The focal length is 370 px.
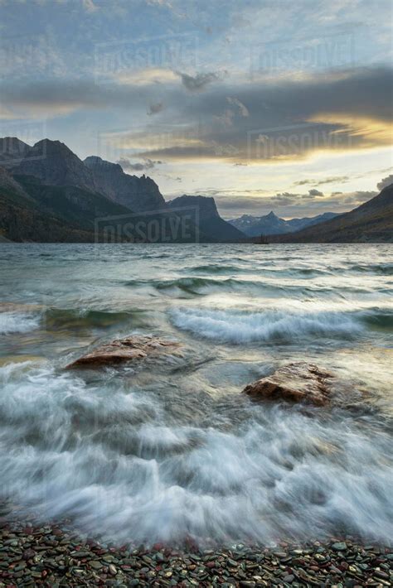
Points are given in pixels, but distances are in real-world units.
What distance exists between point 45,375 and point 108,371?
1379mm

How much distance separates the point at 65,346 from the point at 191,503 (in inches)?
306

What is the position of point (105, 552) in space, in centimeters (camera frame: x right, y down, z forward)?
(-88, 251, 356)

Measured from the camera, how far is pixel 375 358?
9.97 m

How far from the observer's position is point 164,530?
3.90 meters

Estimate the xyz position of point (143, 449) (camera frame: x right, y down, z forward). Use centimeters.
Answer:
(-81, 234, 555)

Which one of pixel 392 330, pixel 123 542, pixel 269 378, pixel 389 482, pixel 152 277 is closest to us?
pixel 123 542

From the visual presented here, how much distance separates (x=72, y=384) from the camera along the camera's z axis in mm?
7785

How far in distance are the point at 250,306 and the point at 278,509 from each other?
1255 cm

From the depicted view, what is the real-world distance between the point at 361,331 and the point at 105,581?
12.1 m

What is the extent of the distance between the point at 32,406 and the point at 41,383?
112cm

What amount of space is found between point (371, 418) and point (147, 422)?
3870mm

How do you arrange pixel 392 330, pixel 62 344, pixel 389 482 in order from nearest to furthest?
pixel 389 482, pixel 62 344, pixel 392 330

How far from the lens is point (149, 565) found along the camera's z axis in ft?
11.2

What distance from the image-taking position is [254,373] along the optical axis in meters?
8.66

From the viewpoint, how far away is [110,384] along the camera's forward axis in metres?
7.86

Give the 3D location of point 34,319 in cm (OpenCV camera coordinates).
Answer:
(-625, 97, 1420)

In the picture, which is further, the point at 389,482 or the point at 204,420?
the point at 204,420

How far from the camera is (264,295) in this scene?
2080 cm

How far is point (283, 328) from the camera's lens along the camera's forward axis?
43.2 feet

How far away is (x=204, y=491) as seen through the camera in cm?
459

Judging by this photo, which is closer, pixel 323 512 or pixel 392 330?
pixel 323 512

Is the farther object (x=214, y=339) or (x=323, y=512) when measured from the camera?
(x=214, y=339)
